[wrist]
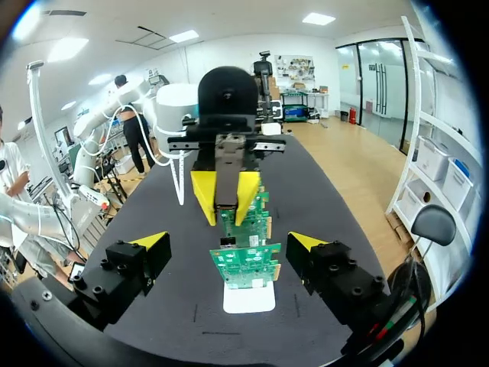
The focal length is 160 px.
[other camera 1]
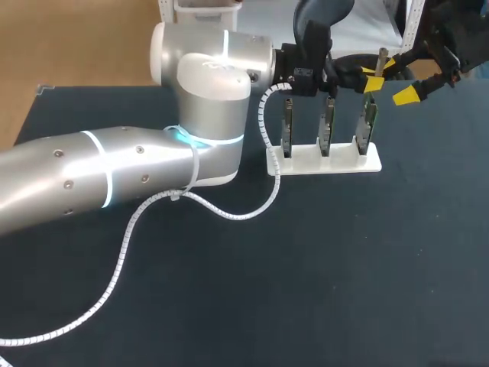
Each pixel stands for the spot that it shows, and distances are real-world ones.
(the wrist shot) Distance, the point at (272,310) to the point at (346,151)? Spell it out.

Two hundred sixty-four centimetres

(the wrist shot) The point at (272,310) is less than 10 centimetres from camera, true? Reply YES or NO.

NO

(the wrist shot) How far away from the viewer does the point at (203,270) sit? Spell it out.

Twenty-six centimetres

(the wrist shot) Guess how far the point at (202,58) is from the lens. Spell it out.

Three hundred fifteen centimetres

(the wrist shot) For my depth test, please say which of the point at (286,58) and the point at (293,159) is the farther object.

The point at (286,58)

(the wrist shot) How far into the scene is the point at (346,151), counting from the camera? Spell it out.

Two hundred nine centimetres

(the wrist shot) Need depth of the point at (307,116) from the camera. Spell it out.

Three hundred fifty-five centimetres

